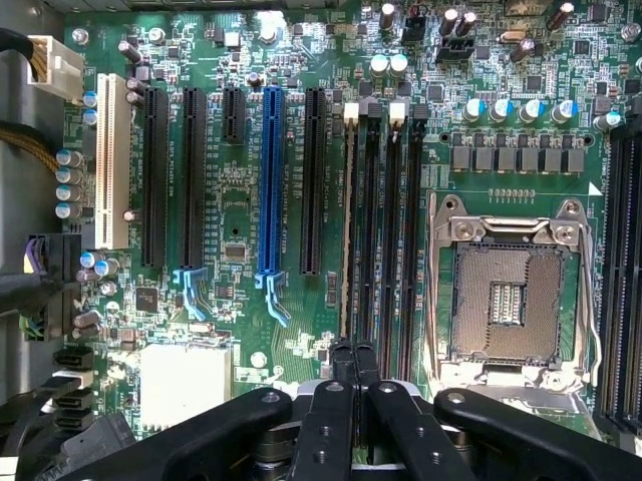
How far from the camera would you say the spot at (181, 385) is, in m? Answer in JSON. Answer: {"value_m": 0.201}
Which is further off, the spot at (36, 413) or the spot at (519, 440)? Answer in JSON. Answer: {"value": "spot at (36, 413)"}
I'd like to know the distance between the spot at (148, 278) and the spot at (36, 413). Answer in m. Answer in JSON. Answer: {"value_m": 0.079}
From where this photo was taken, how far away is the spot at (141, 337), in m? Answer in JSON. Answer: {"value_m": 0.208}
